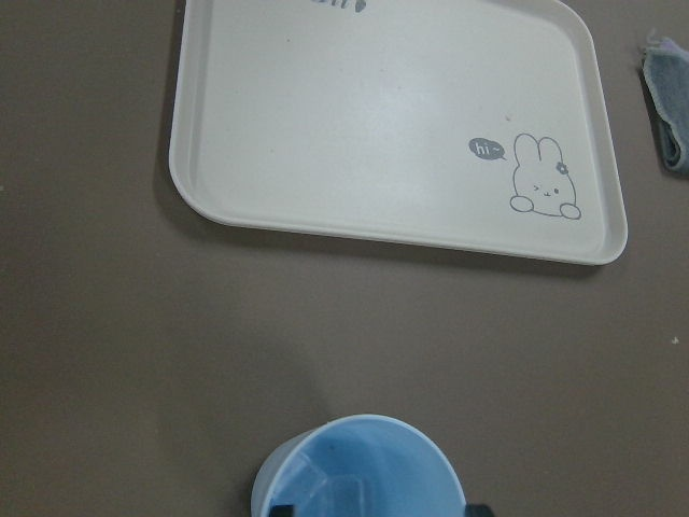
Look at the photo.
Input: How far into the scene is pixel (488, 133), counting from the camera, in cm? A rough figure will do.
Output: 35 centimeters
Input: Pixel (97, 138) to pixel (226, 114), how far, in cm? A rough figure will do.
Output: 7 centimeters
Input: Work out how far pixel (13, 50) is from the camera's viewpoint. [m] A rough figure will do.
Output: 0.26 meters
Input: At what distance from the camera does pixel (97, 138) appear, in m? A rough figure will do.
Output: 0.26 meters
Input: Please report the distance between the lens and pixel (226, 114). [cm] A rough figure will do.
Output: 29 centimeters
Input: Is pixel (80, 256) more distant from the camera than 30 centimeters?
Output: no
